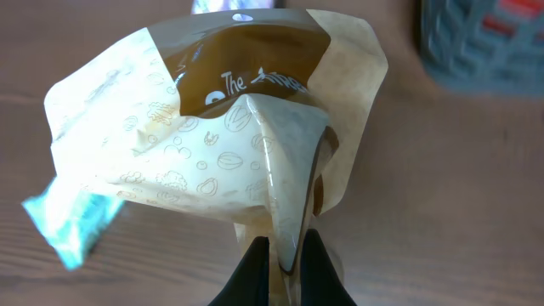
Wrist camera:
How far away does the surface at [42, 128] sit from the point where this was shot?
~31.0 cm
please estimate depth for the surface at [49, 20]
~35.1 cm
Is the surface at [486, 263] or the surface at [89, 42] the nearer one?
the surface at [486, 263]
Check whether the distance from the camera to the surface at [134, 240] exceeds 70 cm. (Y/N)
N
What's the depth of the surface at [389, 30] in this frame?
~28.0 cm
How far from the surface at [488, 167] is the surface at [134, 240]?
~32.7 cm
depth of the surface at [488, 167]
~23.4 cm
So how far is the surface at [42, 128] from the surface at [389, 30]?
~39.4 cm
